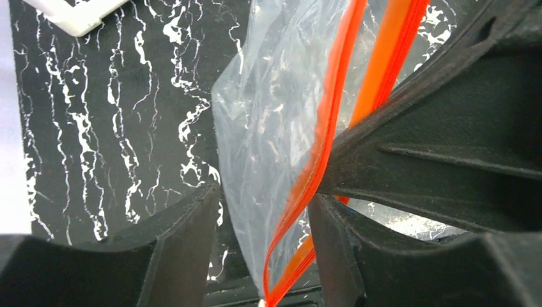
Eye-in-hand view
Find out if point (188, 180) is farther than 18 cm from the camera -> Yep
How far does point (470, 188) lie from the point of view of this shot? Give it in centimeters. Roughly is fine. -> Close to 10 cm.
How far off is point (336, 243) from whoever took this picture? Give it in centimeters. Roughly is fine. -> That's 9 cm.
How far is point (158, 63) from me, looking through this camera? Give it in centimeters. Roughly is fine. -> 40 cm, roughly.
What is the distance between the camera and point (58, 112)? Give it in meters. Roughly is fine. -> Its depth is about 0.41 m.
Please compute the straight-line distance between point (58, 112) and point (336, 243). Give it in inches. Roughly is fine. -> Just about 18 in.
